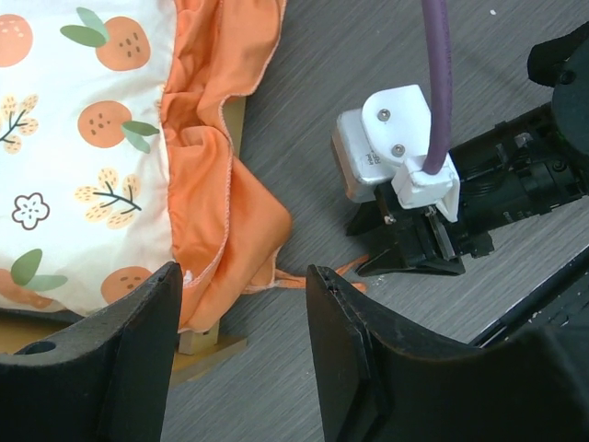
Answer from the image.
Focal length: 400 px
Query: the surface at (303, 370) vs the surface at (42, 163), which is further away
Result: It would be the surface at (303, 370).
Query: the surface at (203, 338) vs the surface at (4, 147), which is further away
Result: It would be the surface at (203, 338).
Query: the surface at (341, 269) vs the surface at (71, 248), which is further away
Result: It would be the surface at (341, 269).
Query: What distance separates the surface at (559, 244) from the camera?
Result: Maybe 0.336 meters.
